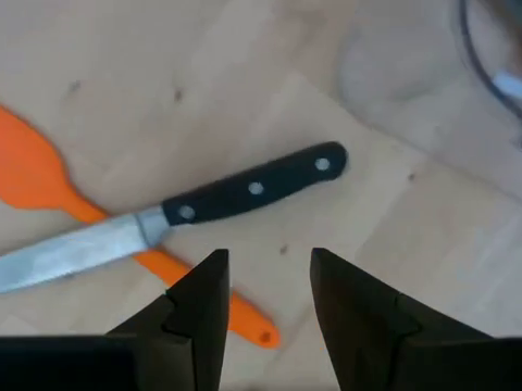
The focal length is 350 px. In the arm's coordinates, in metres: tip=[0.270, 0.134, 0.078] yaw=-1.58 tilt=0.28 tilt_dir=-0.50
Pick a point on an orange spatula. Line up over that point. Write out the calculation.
Orange spatula: pixel (4, 163)
Going straight down, the gripper lands at: (234, 219)
Gap right in the image ≈ -0.113 m
Gap up in the image ≈ 0.031 m
Image right, in the arm's axes = (cos(yaw), sin(yaw)) = (cos(-1.58), sin(-1.58)) = (-0.009, -1.000)
Image up, in the arm's axes = (-sin(yaw), cos(yaw)) = (1.000, -0.009)
Move = gap right × image right + gap up × image up = -0.113 × (-0.009, -1.000) + 0.031 × (1.000, -0.009) = (0.032, 0.113) m
Target = tip + move = (0.270, 0.134) + (0.032, 0.113) = (0.302, 0.247) m
Length of the move = √(0.032² + 0.113²) = 0.117 m
Lined up to begin with (within 0.02 m)? 0.117 ≥ 0.02, so no
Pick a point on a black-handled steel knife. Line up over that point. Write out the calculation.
Black-handled steel knife: pixel (255, 190)
Going straight down, the gripper lands at: (234, 219)
Gap right in the image ≈ 0.008 m
Gap up in the image ≈ 0.017 m
Image right, in the arm's axes = (cos(yaw), sin(yaw)) = (cos(-1.58), sin(-1.58)) = (-0.009, -1.000)
Image up, in the arm's axes = (-sin(yaw), cos(yaw)) = (1.000, -0.009)
Move = gap right × image right + gap up × image up = 0.008 × (-0.009, -1.000) + 0.017 × (1.000, -0.009) = (0.017, -0.008) m
Target = tip + move = (0.270, 0.134) + (0.017, -0.008) = (0.287, 0.126) m
Length of the move = √(0.017² + (-0.008)²) = 0.019 m
Lined up to begin with (within 0.02 m)? 0.019 < 0.02, so yes
